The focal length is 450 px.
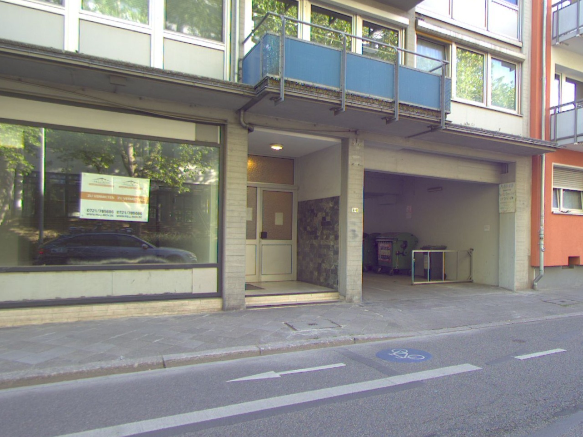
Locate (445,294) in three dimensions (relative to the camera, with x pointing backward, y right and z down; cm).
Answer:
(-1014, 361, 171)

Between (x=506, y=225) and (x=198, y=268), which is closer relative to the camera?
(x=198, y=268)

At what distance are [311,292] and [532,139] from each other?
6.54 meters

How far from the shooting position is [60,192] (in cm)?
2004

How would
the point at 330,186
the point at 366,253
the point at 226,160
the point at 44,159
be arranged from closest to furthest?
the point at 226,160
the point at 330,186
the point at 44,159
the point at 366,253

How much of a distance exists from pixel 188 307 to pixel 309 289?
8.01ft

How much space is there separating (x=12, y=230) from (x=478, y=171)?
1186 cm

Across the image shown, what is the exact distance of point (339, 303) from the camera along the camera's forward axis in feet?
29.1

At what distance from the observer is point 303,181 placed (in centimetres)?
1124

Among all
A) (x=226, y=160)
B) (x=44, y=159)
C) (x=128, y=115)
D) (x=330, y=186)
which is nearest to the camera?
(x=128, y=115)

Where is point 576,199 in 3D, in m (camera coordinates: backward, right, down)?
(-13.08, 8.92, -0.59)

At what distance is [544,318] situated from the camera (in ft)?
26.0

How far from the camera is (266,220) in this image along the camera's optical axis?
11319mm

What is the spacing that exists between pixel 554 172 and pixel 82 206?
477 inches

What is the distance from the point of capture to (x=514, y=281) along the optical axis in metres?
11.5

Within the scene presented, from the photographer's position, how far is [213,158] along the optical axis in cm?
898

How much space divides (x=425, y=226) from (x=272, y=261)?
6237mm

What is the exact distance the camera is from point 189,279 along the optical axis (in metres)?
8.18

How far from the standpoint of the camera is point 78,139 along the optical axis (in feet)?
27.8

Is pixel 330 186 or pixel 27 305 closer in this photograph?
pixel 27 305

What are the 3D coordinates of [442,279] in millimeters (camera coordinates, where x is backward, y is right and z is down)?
(-12834, 4482, 1726)

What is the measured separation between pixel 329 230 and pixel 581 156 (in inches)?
333

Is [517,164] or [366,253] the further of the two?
[366,253]
